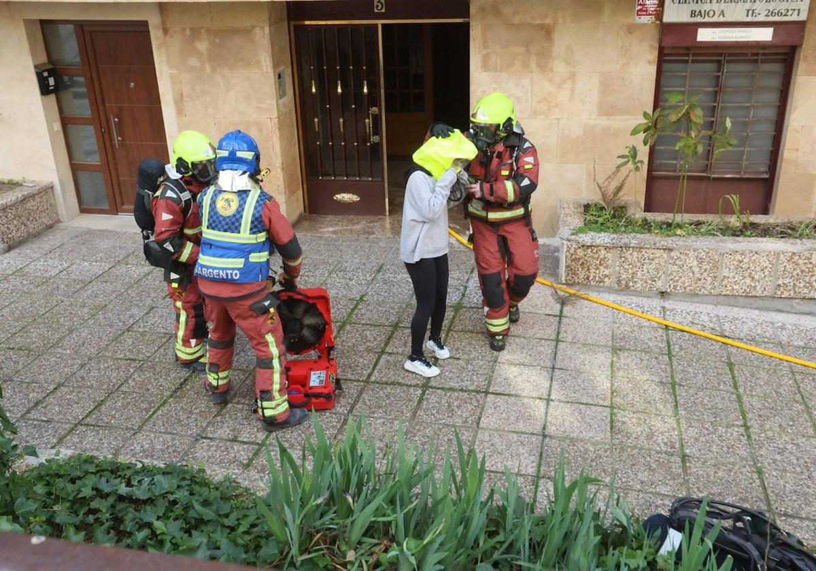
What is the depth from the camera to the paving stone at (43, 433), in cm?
487.5
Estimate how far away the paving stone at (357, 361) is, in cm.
564.5
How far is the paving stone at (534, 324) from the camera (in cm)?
611.3
